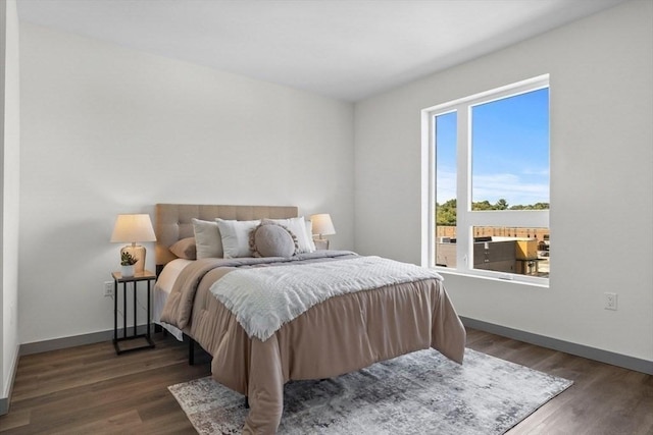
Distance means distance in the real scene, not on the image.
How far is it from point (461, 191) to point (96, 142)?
11.6 ft

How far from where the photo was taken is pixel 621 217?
280 centimetres

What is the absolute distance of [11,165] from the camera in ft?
7.88

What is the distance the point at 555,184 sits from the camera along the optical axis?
10.4 feet

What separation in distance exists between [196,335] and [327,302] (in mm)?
923

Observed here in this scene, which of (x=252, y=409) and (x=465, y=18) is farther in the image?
(x=465, y=18)

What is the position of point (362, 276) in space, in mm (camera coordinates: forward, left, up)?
(2373, -227, -371)

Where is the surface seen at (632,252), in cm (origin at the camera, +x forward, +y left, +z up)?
(274, -221, -25)

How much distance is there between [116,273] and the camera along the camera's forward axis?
3.24 metres

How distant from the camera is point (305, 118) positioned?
4730 millimetres

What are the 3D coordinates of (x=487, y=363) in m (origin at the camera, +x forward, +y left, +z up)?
(2.82, -1.20, -1.09)

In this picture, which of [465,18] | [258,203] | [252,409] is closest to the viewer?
[252,409]

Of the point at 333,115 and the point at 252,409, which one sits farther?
the point at 333,115

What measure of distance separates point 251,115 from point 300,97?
76 centimetres

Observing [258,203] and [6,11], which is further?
[258,203]

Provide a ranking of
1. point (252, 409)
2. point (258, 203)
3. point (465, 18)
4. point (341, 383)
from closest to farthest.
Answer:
point (252, 409) → point (341, 383) → point (465, 18) → point (258, 203)

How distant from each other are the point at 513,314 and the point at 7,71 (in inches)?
163

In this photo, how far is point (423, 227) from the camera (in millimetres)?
4344

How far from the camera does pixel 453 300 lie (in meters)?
3.99

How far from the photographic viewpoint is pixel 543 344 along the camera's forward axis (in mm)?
3219

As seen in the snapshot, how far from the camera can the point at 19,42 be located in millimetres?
2984

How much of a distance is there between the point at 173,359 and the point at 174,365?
0.44 ft

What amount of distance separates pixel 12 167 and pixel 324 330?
228cm
